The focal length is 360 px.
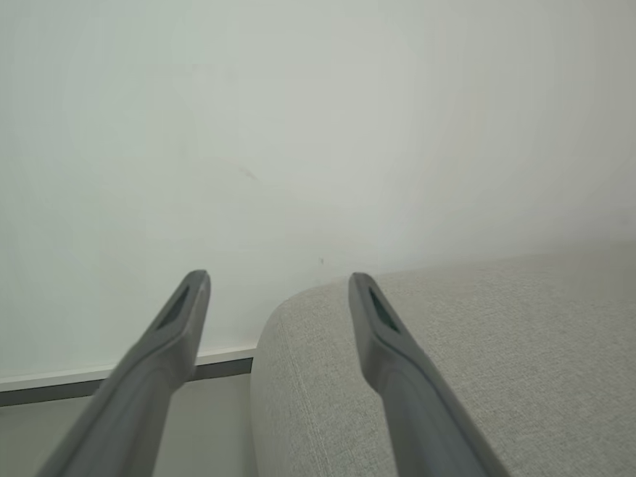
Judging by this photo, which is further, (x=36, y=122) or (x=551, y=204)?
(x=551, y=204)

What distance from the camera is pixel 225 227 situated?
25.06 inches

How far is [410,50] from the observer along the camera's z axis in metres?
0.61

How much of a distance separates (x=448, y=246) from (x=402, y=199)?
6.31 inches

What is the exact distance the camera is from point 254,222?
64.9cm

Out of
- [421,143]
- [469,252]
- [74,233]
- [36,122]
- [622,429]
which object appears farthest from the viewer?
[469,252]

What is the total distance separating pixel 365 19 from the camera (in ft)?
1.89

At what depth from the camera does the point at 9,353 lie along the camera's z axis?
1.997 ft

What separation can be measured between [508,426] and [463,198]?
0.56 metres

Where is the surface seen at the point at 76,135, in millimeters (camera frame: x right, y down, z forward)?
(-374, -161, 521)

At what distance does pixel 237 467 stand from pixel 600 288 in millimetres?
568

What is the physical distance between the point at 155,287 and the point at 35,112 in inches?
13.31

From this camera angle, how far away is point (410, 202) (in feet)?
2.35

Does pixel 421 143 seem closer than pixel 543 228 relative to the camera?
Yes

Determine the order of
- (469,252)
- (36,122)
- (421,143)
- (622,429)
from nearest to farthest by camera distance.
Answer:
(622,429) < (36,122) < (421,143) < (469,252)

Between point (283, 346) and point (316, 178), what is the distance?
357 mm

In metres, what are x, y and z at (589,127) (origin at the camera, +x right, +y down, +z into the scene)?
(0.538, -0.219, 0.747)

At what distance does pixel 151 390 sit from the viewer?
70mm

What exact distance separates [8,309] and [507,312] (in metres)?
0.78

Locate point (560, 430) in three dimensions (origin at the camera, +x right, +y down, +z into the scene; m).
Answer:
(0.161, 0.127, 0.235)

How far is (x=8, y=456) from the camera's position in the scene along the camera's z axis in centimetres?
52.7

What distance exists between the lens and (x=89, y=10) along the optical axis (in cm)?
47.3

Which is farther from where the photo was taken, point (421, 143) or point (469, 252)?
point (469, 252)
